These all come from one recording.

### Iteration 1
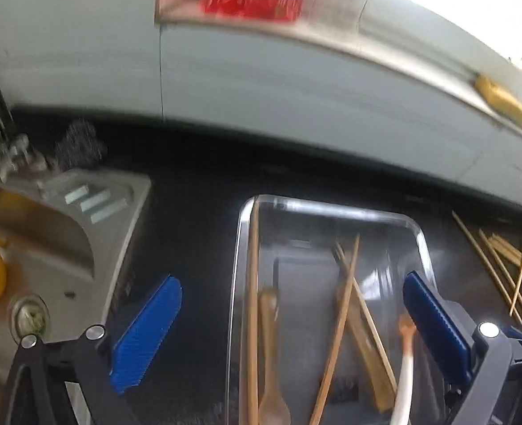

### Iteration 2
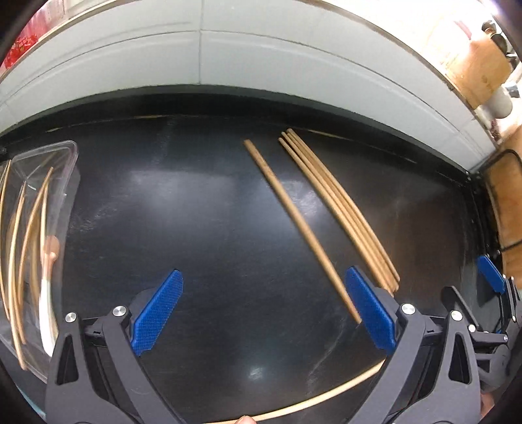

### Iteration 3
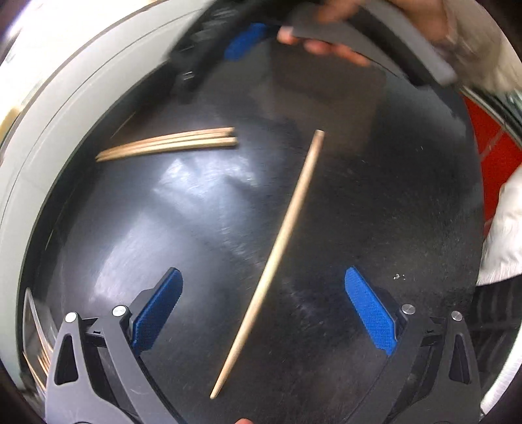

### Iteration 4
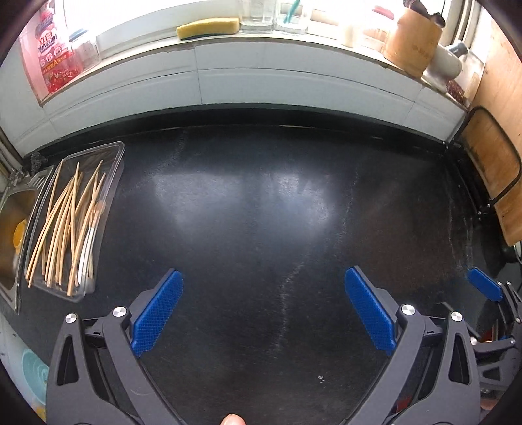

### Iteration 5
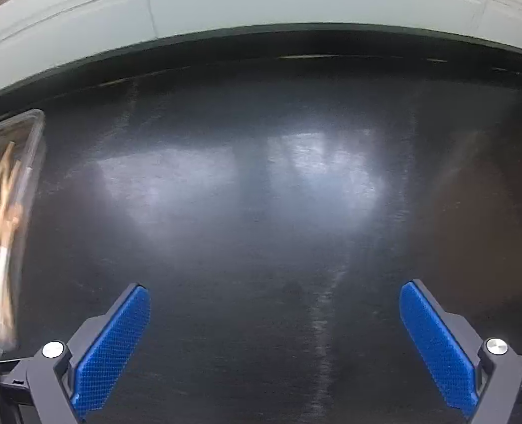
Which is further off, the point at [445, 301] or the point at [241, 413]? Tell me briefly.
The point at [445, 301].

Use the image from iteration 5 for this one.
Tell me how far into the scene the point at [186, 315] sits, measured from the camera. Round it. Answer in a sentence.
It's roughly 22 centimetres from the lens.

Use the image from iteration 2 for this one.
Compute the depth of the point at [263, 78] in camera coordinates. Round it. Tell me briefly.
About 21 centimetres.

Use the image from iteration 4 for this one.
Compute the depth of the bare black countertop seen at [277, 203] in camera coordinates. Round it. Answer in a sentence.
The bare black countertop seen at [277, 203] sits about 28 centimetres away.

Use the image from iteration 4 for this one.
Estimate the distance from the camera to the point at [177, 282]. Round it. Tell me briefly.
Approximately 11 centimetres.

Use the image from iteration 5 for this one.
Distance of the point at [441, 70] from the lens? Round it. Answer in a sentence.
Its depth is about 35 centimetres.

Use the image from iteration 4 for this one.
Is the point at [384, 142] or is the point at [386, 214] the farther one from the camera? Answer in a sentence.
It would be the point at [384, 142].

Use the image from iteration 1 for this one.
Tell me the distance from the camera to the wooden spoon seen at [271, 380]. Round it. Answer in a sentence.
Its depth is about 21 centimetres.

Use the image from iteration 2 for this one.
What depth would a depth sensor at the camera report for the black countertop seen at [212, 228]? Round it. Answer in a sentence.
Its depth is about 18 centimetres.

